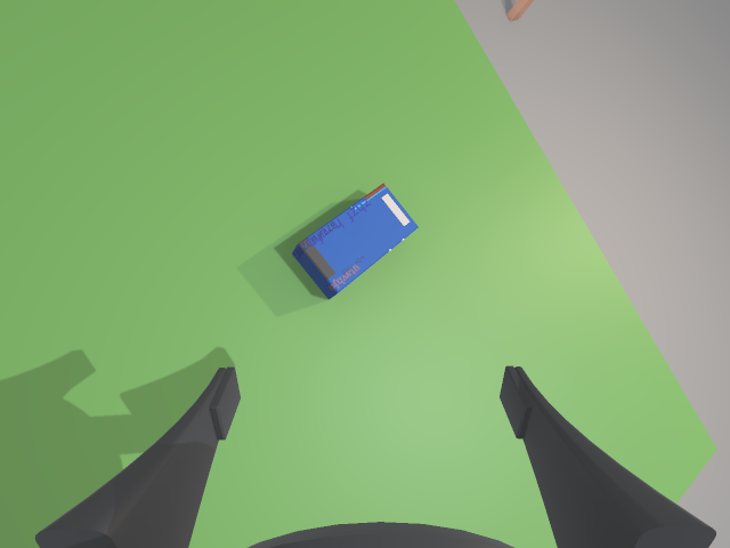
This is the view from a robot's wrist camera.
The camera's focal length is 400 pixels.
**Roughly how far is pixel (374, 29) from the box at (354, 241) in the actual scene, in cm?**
Roughly 19.3cm.

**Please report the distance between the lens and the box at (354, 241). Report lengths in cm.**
Roughly 24.6cm.

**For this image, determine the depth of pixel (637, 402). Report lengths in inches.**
Roughly 12.6in.

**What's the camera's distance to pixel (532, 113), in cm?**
Roughly 145.1cm.

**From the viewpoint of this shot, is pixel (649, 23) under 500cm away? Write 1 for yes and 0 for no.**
1

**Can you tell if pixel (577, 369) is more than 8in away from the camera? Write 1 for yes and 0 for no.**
1

